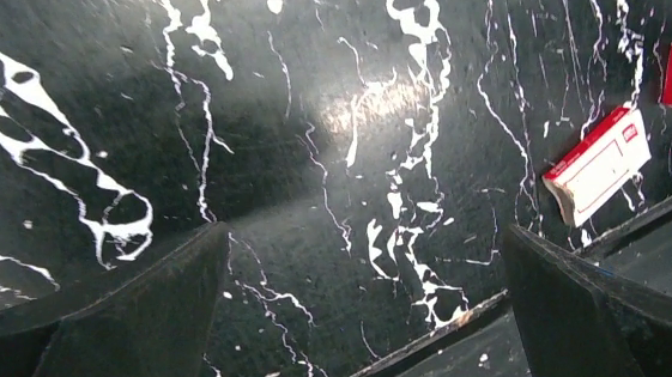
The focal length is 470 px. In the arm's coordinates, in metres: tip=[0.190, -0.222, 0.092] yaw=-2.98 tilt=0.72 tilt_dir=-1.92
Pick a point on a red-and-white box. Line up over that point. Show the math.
Red-and-white box: pixel (613, 151)
Where the gripper would land: (297, 177)
Offset right in the image ≈ 0.187 m
Offset up in the image ≈ 0.003 m
Image right, in the arm's axes = (cos(yaw), sin(yaw)) = (cos(-2.98), sin(-2.98)) = (-0.987, -0.161)
Image up, in the arm's axes = (-sin(yaw), cos(yaw)) = (0.161, -0.987)
Move = offset right * image right + offset up * image up = 0.187 * (-0.987, -0.161) + 0.003 * (0.161, -0.987) = (-0.184, -0.033) m
New position = tip + move = (0.190, -0.222) + (-0.184, -0.033) = (0.006, -0.255) m
Length of the move = sqrt((-0.184)^2 + (-0.033)^2) = 0.187 m
Lined up already (within 0.02 m)? 0.187 >= 0.02, so no
